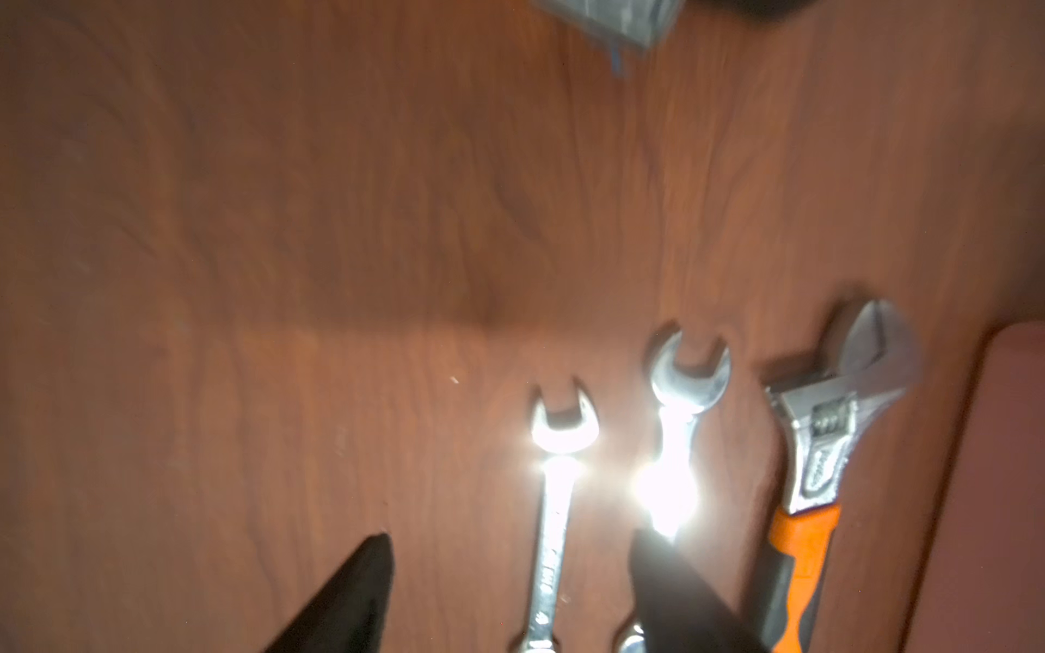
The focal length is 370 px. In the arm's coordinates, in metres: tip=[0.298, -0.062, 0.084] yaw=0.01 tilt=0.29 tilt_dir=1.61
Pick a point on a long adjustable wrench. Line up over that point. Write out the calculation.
Long adjustable wrench: at (829, 404)
Spot straight below the gripper: (518, 420)
Offset right in the picture: about 0.129 m
Offset up in the picture: about 0.011 m
Picture right, in the arm's axes = (cos(yaw), sin(yaw)) = (cos(0.01), sin(0.01)) = (1.000, 0.010)
Picture up, in the arm's axes = (-sin(yaw), cos(yaw)) = (-0.010, 1.000)
Move = offset right * picture right + offset up * picture up = 0.129 * (1.000, 0.010) + 0.011 * (-0.010, 1.000) = (0.129, 0.012) m
Goal = tip + move = (0.298, -0.062) + (0.129, 0.012) = (0.427, -0.050) m
Length of the move = sqrt(0.129^2 + 0.012^2) = 0.130 m
Lined up to begin with (within 0.02 m)? 0.130 >= 0.02, so no
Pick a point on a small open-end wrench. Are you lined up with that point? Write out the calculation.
Small open-end wrench: at (560, 441)
Spot straight below the gripper: (518, 420)
Offset right in the picture: about 0.019 m
Offset up in the picture: about -0.009 m
Picture right, in the arm's axes = (cos(yaw), sin(yaw)) = (cos(0.01), sin(0.01)) = (1.000, 0.010)
Picture up, in the arm's axes = (-sin(yaw), cos(yaw)) = (-0.010, 1.000)
Move = offset right * picture right + offset up * picture up = 0.019 * (1.000, 0.010) + (-0.009) * (-0.010, 1.000) = (0.019, -0.009) m
Goal = tip + move = (0.298, -0.062) + (0.019, -0.009) = (0.317, -0.071) m
Length of the move = sqrt(0.019^2 + (-0.009)^2) = 0.021 m
Lined up (within 0.02 m)? 0.021 >= 0.02, so no
